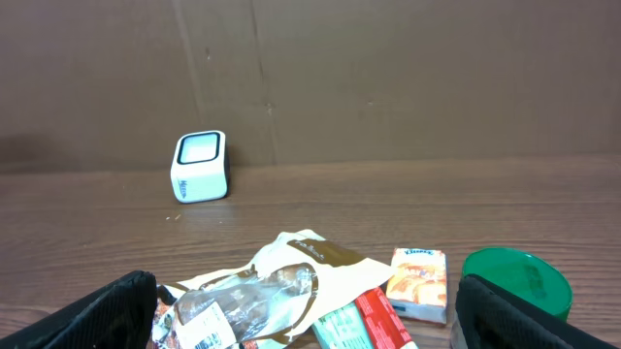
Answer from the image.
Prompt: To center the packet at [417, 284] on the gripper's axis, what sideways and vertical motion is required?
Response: Right 10.2 centimetres, down 14.5 centimetres.

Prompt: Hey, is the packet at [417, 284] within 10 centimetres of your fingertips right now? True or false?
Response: False.

